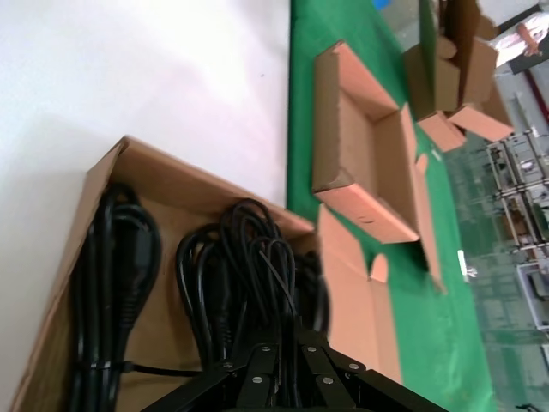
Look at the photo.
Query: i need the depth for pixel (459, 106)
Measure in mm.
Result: Estimated at 792 mm.
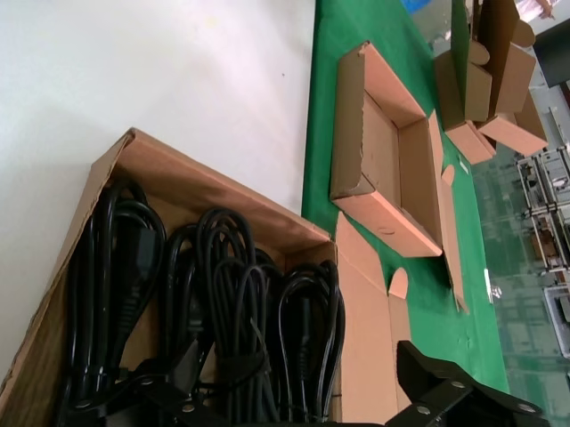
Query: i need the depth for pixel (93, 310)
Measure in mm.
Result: Estimated at 172 mm.
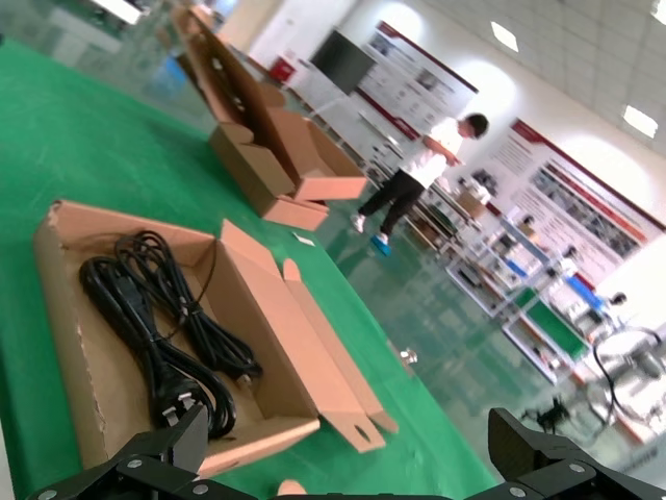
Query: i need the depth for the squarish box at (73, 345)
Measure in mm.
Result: Estimated at 282 mm.
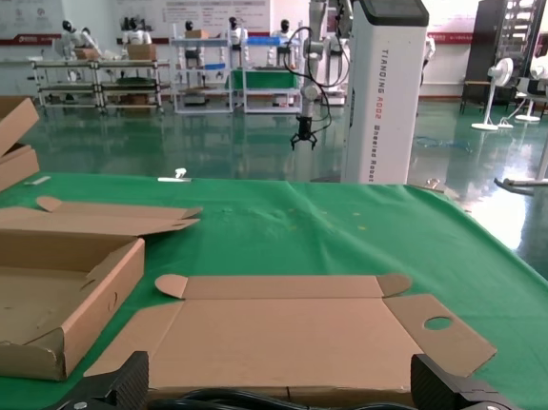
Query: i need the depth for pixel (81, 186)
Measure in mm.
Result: Estimated at 805 mm.
